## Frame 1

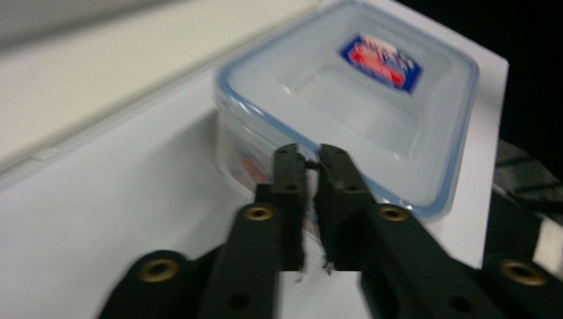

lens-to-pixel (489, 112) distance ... 32 cm.
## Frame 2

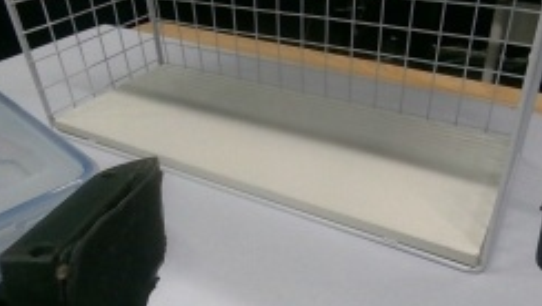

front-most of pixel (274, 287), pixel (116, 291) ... Pixel (116, 291).
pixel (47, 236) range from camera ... 7 cm.
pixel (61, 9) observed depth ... 81 cm.
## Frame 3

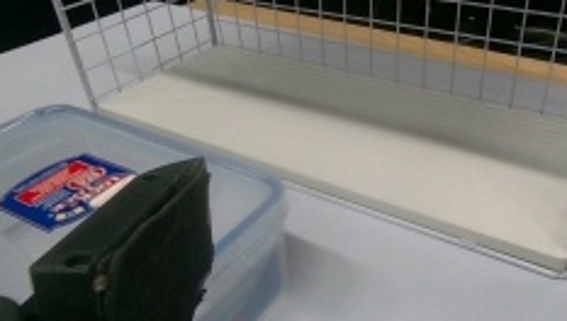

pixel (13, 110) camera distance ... 51 cm.
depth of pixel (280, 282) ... 29 cm.
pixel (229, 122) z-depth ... 43 cm.
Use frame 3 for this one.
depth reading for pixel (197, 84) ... 49 cm.
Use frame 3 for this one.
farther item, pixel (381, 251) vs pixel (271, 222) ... Pixel (381, 251).
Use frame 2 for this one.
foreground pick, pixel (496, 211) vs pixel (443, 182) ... Pixel (496, 211).
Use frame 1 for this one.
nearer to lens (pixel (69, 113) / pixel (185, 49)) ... Pixel (69, 113).
